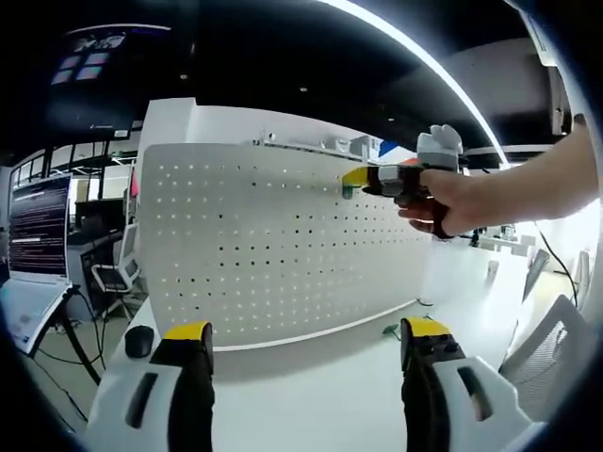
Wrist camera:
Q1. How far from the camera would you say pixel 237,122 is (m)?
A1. 2.48 meters

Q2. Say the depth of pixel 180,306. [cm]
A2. 27 centimeters

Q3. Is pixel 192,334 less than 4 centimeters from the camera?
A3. no

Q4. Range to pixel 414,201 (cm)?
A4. 27 centimeters

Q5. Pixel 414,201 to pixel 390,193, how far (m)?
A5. 0.04 meters

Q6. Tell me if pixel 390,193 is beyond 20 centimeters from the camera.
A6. yes

